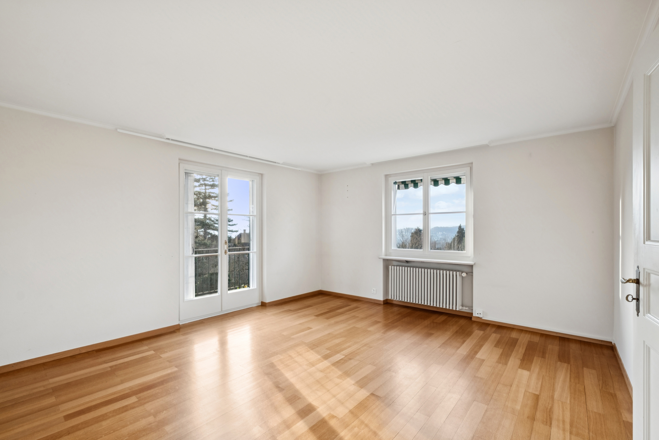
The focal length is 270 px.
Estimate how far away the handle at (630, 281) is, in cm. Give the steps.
Opposite edges: (637, 266), (636, 315)
Actual span ~ 21.4 cm
Span in pixels = sqrt((637 - 636)**2 + (315 - 266)**2) = 49 px
Depth = focal length * actual span / span in pixels = 270 * 21.4 / 49 = 117.9 cm
